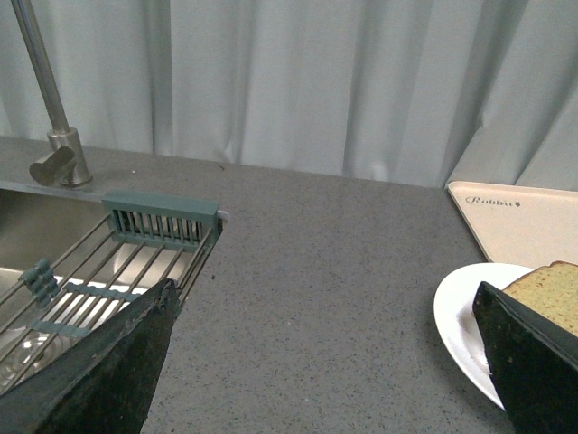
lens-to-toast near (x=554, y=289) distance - 370mm
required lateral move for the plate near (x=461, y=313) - right
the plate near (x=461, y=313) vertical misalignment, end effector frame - 222mm down
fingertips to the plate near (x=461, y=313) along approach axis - 217mm
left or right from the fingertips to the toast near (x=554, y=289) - right
